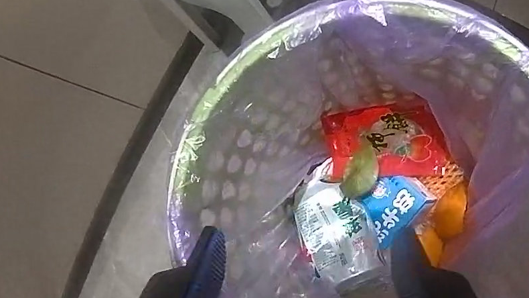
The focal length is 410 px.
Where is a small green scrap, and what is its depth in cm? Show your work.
Location: (362, 175)
Edge pixels: (349, 198), (374, 147)
Span in the image = √((374 − 349)² + (198 − 147)²) = 57 px
Physical span ≈ 5.6 cm
Depth = focal length × physical span / span in the image = 410 × 5.6 / 57 = 40.3 cm
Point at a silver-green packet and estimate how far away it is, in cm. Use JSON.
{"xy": [332, 235], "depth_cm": 39.0}
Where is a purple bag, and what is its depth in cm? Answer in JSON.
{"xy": [523, 121], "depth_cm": 23.3}
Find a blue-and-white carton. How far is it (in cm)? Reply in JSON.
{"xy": [399, 215], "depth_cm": 40.4}
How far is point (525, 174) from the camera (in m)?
0.25
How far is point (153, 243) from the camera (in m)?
0.88
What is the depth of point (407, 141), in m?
0.40
